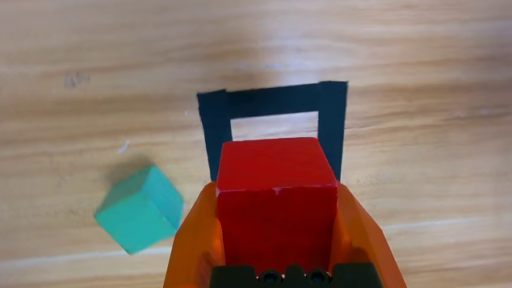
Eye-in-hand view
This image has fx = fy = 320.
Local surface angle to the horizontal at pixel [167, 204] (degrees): 89
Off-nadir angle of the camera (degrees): 23
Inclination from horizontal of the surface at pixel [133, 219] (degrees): 1
